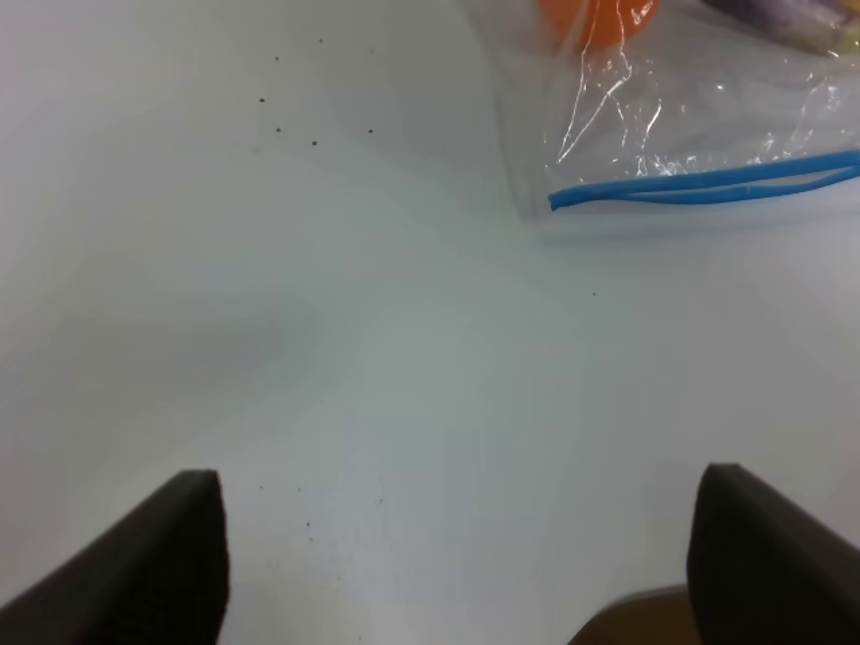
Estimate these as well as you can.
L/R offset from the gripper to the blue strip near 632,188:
0.105 m to the right
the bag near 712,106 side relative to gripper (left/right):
Right
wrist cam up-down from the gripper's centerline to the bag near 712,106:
0.006 m up
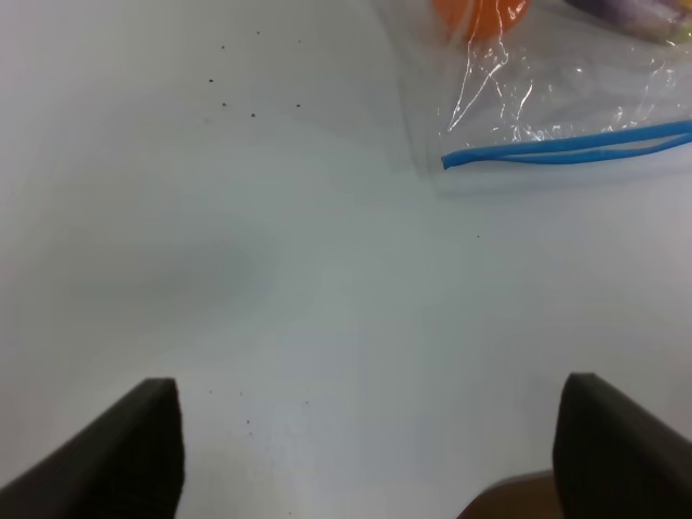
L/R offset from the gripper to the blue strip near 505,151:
0.103 m to the right
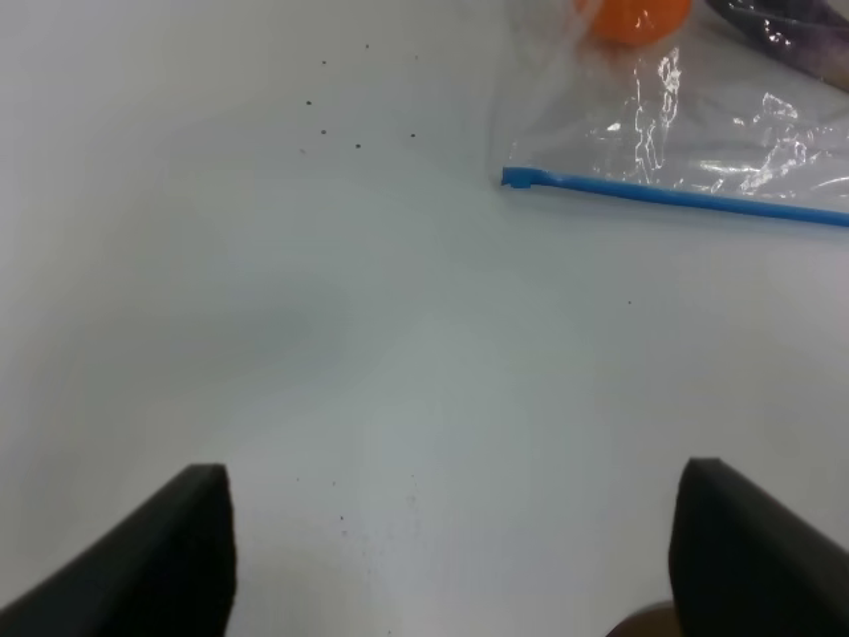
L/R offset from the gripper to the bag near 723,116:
0.169 m to the right
